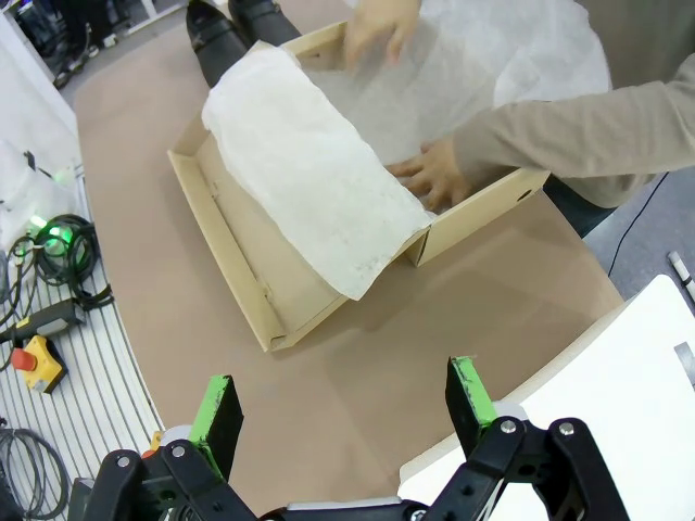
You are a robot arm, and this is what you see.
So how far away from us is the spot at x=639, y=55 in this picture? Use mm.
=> 331 mm
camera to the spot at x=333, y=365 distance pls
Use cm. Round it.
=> 44 cm
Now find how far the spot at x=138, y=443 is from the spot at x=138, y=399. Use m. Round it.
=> 0.07 m
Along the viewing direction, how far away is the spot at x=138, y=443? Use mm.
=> 532 mm
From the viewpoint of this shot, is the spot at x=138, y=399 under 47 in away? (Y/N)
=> Y
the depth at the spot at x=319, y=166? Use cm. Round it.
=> 43 cm
